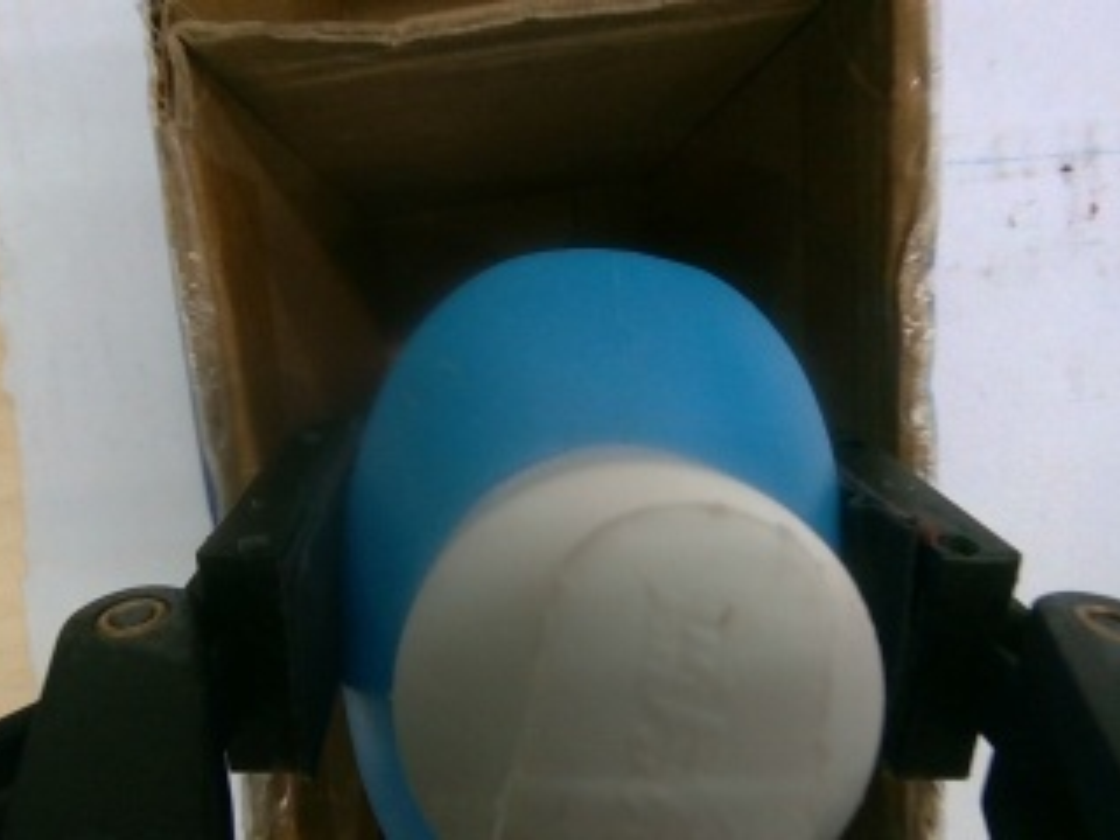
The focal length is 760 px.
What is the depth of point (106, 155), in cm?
26.7
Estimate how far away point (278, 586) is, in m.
0.068
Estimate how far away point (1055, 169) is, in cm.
25.8
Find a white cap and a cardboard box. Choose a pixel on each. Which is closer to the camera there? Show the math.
White cap: at (638, 694), depth ≈ 5.6 cm
Cardboard box: at (407, 138), depth ≈ 15.3 cm
Comparison: 5.6 < 15.3
Closer: white cap
